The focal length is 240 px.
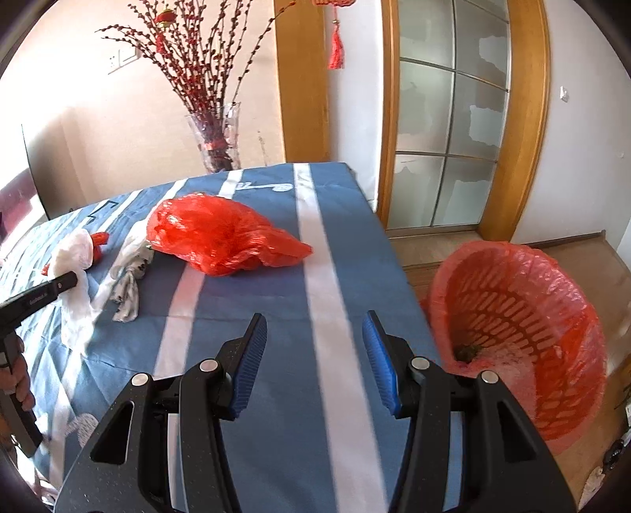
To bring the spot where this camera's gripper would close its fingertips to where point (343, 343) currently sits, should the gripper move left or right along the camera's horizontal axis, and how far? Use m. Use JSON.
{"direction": "right", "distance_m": 0.020}

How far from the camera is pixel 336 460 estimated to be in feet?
0.349

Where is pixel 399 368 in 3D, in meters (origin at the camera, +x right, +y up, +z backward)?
(0.030, -0.040, -0.077)

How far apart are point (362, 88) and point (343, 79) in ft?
0.243

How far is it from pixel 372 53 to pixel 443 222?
3.918 ft

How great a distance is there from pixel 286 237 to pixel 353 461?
0.596 ft

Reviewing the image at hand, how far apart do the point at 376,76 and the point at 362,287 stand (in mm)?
801

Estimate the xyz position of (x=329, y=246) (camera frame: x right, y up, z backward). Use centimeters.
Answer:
(1.5, 1.1, -26.0)

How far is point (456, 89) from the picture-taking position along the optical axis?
35.21 inches

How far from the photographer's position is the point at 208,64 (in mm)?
342

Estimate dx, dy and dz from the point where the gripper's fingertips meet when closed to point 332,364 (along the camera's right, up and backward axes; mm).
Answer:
(11, -39, -30)

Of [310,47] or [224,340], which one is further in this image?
[310,47]

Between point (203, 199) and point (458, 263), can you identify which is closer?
point (203, 199)

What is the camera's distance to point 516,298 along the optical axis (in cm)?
27.9

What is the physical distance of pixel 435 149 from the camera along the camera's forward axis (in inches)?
44.63

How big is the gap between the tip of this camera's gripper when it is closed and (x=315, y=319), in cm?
6.2

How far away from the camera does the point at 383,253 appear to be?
0.248 metres

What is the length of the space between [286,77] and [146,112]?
0.536 m

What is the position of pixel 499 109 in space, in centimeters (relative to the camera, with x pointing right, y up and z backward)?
(111.2, 89.0, -94.2)

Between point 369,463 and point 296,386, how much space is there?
0.237 ft

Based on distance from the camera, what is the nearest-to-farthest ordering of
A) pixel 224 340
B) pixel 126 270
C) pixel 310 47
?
pixel 224 340
pixel 126 270
pixel 310 47

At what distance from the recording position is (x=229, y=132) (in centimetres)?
47.8

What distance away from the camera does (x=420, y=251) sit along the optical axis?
54.88 inches

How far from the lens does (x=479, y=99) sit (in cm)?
91.7

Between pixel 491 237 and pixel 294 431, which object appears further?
pixel 491 237

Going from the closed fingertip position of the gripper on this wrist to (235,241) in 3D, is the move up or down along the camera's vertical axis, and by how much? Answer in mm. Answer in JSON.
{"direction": "up", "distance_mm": 50}

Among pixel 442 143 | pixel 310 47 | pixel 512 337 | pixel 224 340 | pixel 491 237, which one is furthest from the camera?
pixel 491 237
